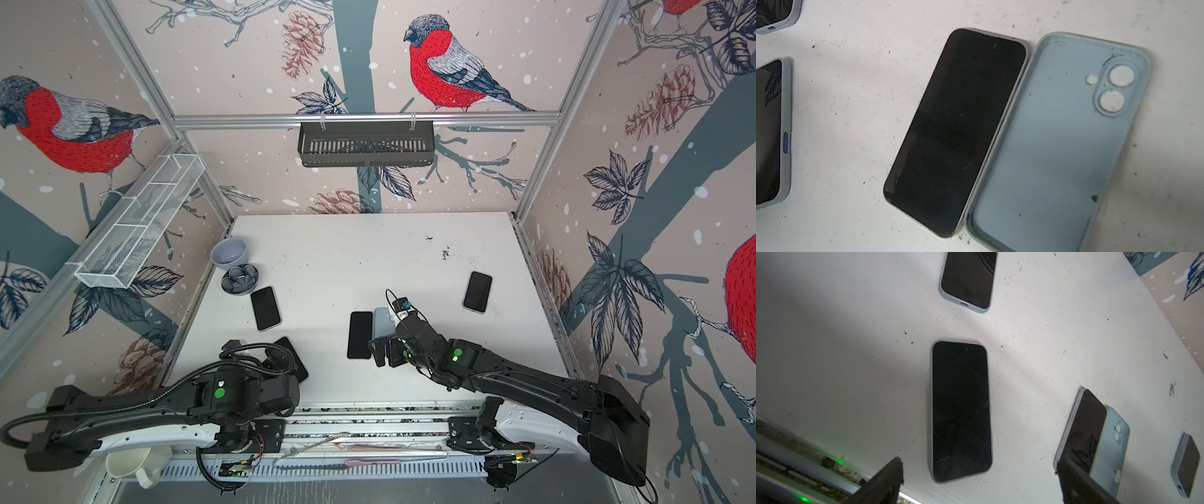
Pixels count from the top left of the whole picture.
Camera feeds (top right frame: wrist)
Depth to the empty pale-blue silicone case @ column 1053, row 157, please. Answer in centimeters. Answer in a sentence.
The empty pale-blue silicone case @ column 1053, row 157 lies at roughly 20.1 cm from the camera.
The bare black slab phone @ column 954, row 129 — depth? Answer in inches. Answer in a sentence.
From where the picture was taken, the bare black slab phone @ column 954, row 129 is about 9.0 in away.
